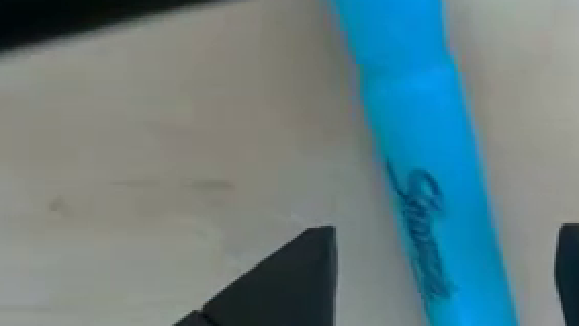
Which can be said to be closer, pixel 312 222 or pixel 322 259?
pixel 322 259

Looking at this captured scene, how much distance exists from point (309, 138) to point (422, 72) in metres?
0.026

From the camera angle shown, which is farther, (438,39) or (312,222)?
(312,222)

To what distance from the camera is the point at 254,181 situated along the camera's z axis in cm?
12.4

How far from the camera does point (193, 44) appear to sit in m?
0.114

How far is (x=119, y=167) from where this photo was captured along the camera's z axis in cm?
12.1

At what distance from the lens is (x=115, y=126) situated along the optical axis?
11.9 centimetres

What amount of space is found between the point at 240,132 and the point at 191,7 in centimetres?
2.3

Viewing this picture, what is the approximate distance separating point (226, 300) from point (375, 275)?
0.059 meters

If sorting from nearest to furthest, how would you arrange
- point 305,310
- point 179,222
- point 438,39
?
point 305,310 < point 438,39 < point 179,222

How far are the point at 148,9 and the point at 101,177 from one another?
0.102 feet

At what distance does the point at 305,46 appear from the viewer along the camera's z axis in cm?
11.4

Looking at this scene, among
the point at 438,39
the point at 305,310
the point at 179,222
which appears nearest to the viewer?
the point at 305,310

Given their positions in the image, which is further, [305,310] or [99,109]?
[99,109]

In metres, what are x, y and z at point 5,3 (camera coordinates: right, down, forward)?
(-0.043, -0.025, 0.109)

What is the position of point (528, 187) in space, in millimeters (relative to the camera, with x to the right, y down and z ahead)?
(48, 5, 127)

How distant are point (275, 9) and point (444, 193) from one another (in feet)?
0.138

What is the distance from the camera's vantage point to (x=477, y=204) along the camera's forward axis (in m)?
0.113

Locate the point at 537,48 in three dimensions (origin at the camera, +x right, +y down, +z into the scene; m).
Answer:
(0.045, -0.021, 0.116)

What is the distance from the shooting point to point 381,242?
0.427 feet

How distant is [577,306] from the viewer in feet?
0.305

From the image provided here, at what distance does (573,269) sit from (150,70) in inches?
2.96

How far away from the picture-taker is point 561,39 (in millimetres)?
115
